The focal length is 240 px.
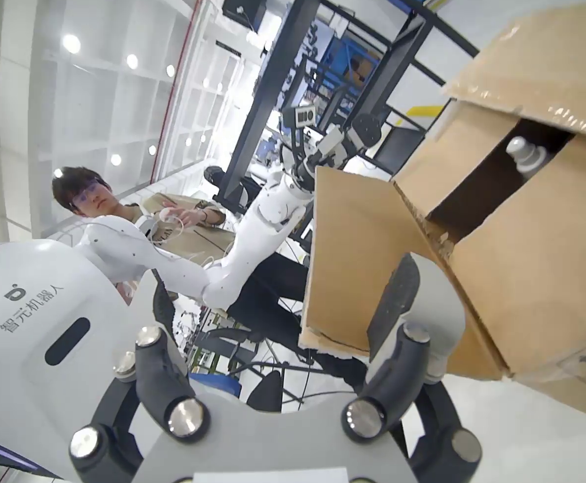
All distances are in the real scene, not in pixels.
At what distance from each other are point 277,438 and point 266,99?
2.821 feet

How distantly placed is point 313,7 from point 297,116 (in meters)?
0.612

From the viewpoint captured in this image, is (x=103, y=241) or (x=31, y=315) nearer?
(x=31, y=315)

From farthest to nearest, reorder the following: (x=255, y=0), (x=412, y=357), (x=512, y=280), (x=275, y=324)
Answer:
(x=255, y=0) → (x=275, y=324) → (x=512, y=280) → (x=412, y=357)

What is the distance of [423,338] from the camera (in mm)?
72

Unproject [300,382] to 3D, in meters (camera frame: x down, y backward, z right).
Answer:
(0.998, -1.653, 0.048)

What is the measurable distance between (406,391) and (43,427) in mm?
396

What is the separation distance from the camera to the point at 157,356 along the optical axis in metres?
0.069

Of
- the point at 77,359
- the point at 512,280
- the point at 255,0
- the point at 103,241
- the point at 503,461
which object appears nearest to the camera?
the point at 512,280

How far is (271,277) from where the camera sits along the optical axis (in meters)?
0.998

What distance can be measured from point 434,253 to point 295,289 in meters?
0.841

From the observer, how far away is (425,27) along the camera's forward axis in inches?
23.33

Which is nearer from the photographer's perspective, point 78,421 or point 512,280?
point 512,280

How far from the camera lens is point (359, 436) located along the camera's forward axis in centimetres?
5.2

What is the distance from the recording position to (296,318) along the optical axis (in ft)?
3.276

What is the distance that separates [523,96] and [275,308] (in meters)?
0.924

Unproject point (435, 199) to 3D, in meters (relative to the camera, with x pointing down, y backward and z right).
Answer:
(-0.046, -0.266, 0.160)

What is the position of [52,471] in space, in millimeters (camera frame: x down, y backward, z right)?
(288, -246, -300)

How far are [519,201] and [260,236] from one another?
1.622 feet

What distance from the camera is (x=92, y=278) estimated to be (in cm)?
33.6

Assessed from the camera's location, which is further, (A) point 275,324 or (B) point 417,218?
(A) point 275,324

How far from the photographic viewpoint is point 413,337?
0.235 ft

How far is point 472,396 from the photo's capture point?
0.896ft
